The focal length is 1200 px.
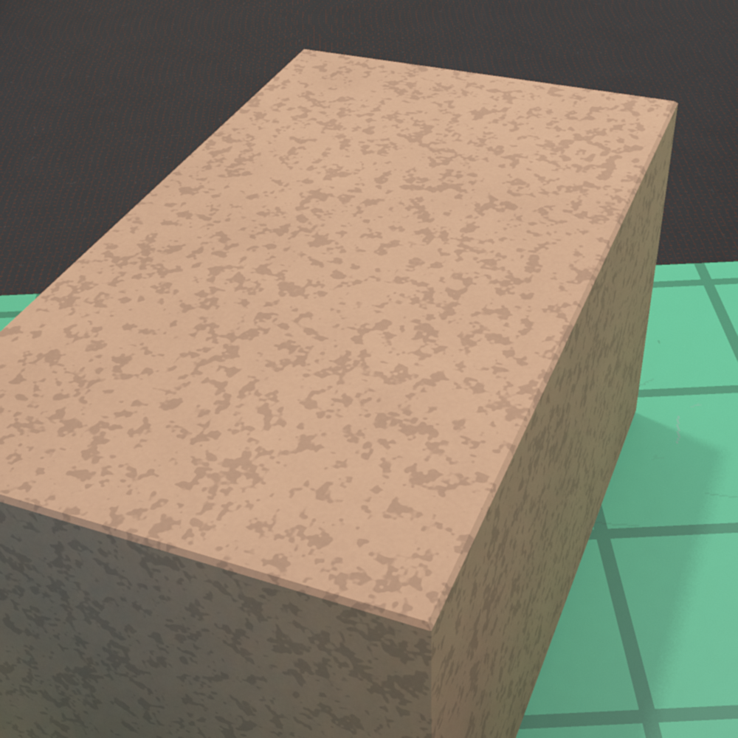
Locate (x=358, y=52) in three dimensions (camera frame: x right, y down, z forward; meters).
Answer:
(-0.020, -0.583, 2.210)

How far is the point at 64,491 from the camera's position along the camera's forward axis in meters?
0.19

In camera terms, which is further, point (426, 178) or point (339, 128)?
point (339, 128)

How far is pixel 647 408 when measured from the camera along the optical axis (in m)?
0.36

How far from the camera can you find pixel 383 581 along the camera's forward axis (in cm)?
17.5

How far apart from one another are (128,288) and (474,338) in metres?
0.07

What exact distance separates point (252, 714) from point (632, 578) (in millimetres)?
135

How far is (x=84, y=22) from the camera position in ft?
7.76

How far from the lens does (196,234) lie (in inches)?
9.90

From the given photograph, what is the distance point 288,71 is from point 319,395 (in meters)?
0.13

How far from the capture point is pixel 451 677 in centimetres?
18.8

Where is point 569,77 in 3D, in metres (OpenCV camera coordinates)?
(0.350, -0.510, 2.096)

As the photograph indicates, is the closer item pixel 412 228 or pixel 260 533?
pixel 260 533

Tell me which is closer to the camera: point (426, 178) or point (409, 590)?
point (409, 590)

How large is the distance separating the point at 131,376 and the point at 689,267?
25.3 centimetres

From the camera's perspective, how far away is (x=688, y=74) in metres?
2.09

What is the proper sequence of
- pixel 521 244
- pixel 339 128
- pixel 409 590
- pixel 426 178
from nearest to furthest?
pixel 409 590 → pixel 521 244 → pixel 426 178 → pixel 339 128

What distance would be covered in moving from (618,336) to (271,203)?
8.8cm

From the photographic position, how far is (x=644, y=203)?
10.88 inches

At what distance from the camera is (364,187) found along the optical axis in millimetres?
264

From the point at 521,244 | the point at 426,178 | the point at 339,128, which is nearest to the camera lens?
the point at 521,244

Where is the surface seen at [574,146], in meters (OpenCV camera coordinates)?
(0.047, -0.051, 0.276)

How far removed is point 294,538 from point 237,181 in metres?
0.11
